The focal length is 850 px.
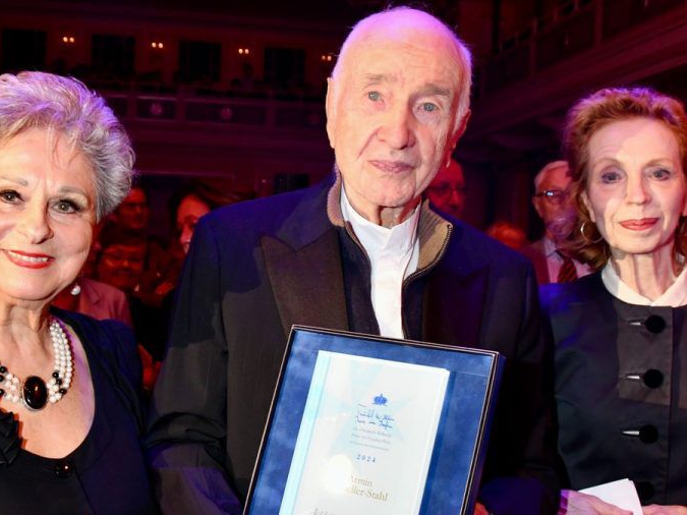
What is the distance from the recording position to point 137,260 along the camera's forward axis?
504 cm

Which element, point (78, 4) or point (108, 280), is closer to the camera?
point (108, 280)

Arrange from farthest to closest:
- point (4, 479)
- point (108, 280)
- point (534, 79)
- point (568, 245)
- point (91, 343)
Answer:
point (534, 79) > point (108, 280) > point (568, 245) > point (91, 343) > point (4, 479)

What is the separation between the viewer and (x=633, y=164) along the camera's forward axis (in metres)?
2.50

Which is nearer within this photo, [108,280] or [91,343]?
[91,343]

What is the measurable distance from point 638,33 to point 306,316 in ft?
39.2

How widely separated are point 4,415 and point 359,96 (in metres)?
1.09

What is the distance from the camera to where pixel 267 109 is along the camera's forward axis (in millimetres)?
21770

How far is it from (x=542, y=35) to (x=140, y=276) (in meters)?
12.8

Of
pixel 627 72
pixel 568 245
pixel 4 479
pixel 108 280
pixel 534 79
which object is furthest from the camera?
pixel 534 79

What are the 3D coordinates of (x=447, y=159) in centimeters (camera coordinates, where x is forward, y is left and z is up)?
(216, -26, 25)

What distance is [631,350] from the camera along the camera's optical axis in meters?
2.52

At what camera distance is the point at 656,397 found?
246 centimetres

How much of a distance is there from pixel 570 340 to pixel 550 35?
1435 centimetres

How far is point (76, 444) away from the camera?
2.01 m

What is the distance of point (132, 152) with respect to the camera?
220 cm

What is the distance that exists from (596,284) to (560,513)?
748 millimetres

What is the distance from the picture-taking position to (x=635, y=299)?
8.50 feet

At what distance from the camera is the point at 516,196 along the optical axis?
2013 centimetres

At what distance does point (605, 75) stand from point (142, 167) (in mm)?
11941

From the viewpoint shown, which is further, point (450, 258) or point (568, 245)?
point (568, 245)

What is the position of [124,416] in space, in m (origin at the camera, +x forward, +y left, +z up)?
(2.14, 0.55, -0.40)

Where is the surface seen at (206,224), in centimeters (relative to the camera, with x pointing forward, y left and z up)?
(207, 33, 8)
